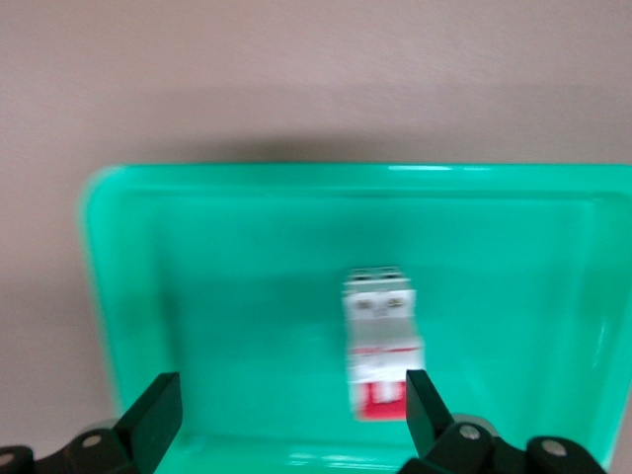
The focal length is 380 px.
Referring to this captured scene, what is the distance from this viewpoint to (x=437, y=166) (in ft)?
0.663

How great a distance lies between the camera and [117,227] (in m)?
0.229

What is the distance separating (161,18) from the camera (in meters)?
0.213

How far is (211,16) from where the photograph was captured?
0.211 meters

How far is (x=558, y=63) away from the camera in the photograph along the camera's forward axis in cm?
20.7

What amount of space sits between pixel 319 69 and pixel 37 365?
0.989ft

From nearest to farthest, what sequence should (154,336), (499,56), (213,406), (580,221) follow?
(499,56)
(580,221)
(154,336)
(213,406)

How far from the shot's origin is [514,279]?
244 mm

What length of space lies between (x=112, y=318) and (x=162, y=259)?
48 millimetres

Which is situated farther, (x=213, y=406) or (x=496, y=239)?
(x=213, y=406)

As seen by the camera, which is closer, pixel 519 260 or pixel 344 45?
pixel 344 45

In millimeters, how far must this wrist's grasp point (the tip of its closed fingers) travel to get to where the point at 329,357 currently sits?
112

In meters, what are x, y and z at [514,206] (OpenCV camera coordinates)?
(0.119, -0.019, 0.230)

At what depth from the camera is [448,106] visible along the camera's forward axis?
217 mm

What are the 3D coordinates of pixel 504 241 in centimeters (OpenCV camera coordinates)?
(11.6, 0.2, 23.7)

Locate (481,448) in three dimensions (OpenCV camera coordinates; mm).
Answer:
(42, 54, 97)

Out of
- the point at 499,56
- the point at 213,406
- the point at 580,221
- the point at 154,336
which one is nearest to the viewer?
the point at 499,56

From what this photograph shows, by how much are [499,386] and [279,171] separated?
0.214m

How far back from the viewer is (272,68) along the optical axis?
21.8 centimetres

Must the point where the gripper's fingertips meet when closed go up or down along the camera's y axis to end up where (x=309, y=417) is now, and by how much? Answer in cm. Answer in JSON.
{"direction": "down", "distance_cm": 7.6}

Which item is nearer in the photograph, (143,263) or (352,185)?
(352,185)

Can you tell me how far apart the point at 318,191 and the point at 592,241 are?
0.169 metres

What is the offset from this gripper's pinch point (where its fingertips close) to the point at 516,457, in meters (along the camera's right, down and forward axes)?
(0.063, -0.002, -0.064)

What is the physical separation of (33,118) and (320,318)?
222 mm

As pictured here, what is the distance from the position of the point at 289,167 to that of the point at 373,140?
54 millimetres

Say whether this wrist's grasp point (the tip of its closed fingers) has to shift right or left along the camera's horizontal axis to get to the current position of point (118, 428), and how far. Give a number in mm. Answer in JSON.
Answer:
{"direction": "left", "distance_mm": 49}

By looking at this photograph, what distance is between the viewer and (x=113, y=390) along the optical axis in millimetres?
294
